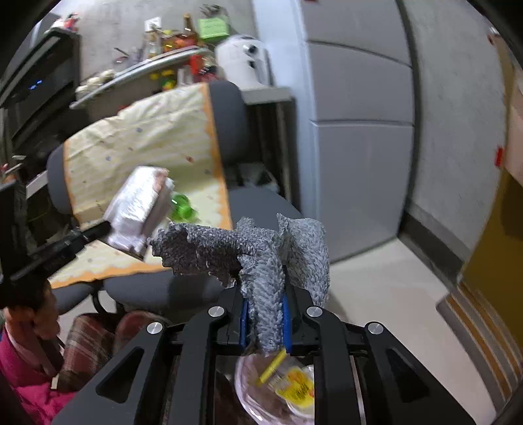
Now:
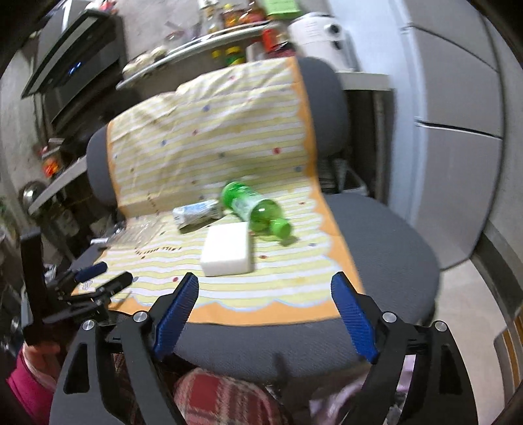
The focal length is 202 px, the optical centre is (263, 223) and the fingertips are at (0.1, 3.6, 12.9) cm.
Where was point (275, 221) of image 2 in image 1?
[181, 207]
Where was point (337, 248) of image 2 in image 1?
[224, 223]
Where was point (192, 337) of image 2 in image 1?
[122, 282]
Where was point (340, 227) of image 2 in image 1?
[231, 210]
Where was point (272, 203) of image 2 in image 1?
[183, 197]
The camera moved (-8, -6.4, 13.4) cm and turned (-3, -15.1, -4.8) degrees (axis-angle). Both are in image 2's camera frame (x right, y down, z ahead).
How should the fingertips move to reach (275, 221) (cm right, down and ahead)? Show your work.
Same point in image 1: (181, 207)
Lens distortion: too large to triangulate
Estimated depth: about 31.7 cm
Right of the camera = (x - centre x) * depth / focal length = (275 - 263) * 31.7 / 202 = 1.9 cm
Down from the camera = (y - centre y) * depth / focal length = (221 - 223) * 31.7 / 202 = -0.3 cm
From the fingertips = (right, down, depth) - fingertips = (1.9, -0.3, 31.7) - (0.1, 3.6, 12.9) = (1.8, -3.9, 18.8) cm
Between the fingers? no
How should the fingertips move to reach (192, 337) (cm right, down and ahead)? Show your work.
Same point in image 1: (122, 282)
Lens distortion: too large to triangulate
Estimated depth: about 20.2 cm
Right of the camera: about -8.5 cm
Down from the camera: about 13.6 cm
From the fingertips = (right, down, depth) - fingertips = (-8.5, 13.6, 20.2) - (0.1, 3.6, 12.9) = (-8.6, 10.0, 7.3) cm
Between the fingers? no
